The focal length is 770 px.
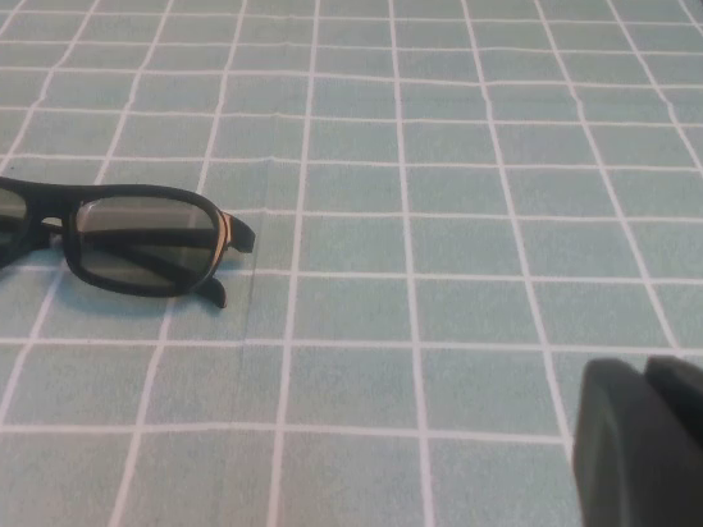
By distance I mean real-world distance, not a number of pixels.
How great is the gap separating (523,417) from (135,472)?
130 mm

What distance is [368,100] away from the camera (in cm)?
42.0

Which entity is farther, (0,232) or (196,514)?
(0,232)

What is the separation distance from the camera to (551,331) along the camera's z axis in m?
0.297

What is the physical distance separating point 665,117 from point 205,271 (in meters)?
0.259

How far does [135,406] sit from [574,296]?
6.83 inches

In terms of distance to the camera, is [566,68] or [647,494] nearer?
[647,494]

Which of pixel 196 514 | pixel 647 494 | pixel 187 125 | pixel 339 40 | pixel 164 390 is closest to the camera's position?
pixel 647 494

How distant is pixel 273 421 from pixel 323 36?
28.6 centimetres

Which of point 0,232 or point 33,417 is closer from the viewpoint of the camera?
point 33,417

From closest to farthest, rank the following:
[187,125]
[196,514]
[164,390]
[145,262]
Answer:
[196,514]
[164,390]
[145,262]
[187,125]

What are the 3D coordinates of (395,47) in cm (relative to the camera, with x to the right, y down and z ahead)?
(2.6, -12.8, 46.5)

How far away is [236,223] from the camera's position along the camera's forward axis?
0.325 m

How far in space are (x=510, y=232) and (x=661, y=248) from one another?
63 millimetres

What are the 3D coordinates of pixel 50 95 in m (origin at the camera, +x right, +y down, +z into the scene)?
(-0.161, -0.090, 0.421)

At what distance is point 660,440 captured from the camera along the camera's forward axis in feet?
0.296

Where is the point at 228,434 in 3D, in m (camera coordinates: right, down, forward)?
(-0.041, 0.057, 0.260)

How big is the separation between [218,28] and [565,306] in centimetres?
29.0

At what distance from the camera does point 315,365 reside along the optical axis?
0.283 meters

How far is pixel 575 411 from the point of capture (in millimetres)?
270

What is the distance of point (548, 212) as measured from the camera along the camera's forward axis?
13.83 inches

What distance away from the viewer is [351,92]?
1.396ft

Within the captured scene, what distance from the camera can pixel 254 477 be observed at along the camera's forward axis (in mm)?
248
